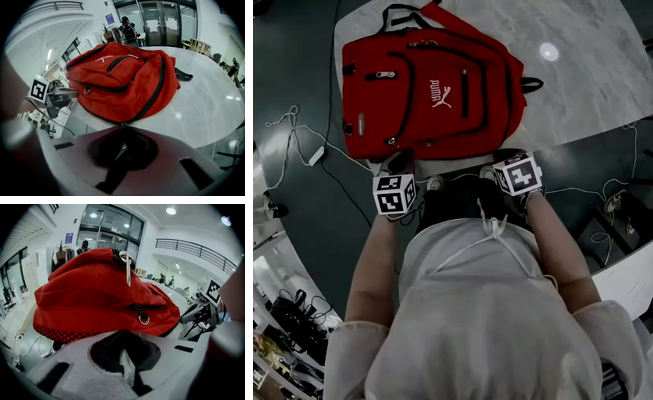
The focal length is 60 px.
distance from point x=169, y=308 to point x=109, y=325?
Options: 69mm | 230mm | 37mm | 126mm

230mm

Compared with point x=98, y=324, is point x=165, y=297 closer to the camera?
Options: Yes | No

No

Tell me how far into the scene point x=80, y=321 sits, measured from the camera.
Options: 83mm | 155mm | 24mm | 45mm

83mm

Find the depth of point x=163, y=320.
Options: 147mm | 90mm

147mm

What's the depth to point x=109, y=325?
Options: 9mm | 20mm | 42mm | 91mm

91mm

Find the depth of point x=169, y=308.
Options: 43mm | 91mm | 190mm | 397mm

190mm

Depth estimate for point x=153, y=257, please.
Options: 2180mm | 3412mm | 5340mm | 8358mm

3412mm

